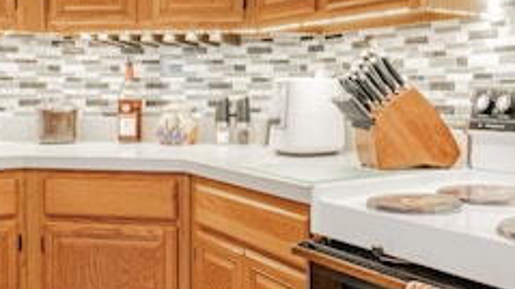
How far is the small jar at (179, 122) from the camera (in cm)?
271.7
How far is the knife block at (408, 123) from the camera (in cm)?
188.7
